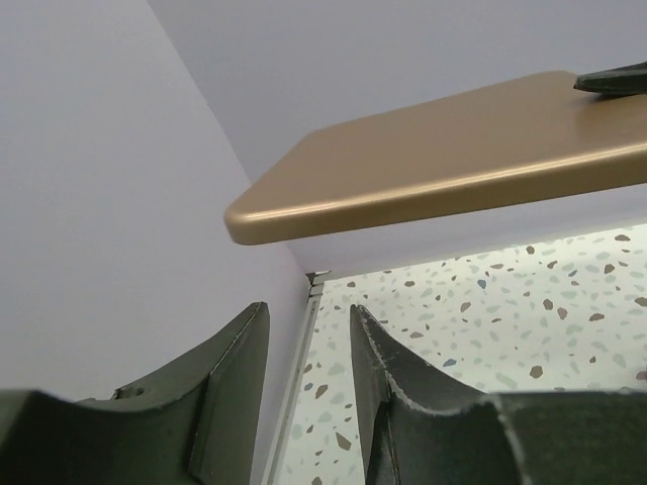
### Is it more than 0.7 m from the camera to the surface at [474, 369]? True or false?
False

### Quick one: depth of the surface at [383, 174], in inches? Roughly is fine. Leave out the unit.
6

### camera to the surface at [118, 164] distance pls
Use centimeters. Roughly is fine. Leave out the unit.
44

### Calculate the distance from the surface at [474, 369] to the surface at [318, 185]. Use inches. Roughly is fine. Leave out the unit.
18

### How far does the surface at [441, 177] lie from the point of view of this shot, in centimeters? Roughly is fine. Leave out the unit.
13

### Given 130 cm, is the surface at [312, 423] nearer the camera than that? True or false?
True

